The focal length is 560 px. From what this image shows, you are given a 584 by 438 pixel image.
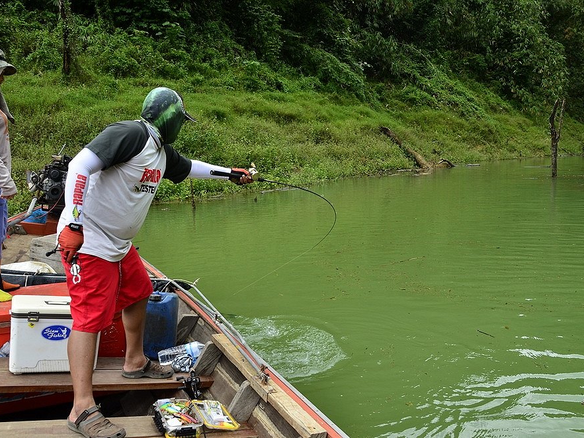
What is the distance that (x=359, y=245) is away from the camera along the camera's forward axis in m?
8.06

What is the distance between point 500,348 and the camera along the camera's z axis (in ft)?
15.0

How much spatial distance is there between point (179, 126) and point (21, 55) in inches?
625

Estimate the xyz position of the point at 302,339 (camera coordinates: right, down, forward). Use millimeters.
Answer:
(92, 1045, 4918)

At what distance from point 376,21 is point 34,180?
25.8 metres

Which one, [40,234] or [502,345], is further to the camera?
[40,234]

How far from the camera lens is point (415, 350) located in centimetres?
461

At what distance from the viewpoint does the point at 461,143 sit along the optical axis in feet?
75.7

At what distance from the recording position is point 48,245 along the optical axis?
4991mm

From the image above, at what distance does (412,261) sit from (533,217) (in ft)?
12.0

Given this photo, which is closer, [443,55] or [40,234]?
[40,234]

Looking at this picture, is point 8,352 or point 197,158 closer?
point 8,352

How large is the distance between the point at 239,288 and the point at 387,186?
29.8 ft

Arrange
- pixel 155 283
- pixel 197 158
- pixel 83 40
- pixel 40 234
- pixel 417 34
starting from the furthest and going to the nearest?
pixel 417 34, pixel 83 40, pixel 197 158, pixel 40 234, pixel 155 283

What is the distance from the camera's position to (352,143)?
18876mm

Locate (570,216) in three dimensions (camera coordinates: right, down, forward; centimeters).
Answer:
(472, -4, 959)

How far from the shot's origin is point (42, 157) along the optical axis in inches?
474

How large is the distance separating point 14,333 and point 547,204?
33.7ft

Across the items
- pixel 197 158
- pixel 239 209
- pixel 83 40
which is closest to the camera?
pixel 239 209

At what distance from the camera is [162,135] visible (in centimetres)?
303

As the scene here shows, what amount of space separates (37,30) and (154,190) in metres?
17.4

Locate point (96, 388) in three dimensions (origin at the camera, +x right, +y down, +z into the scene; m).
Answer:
(-1.03, 0.90, 2.98)

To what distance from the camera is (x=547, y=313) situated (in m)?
5.24
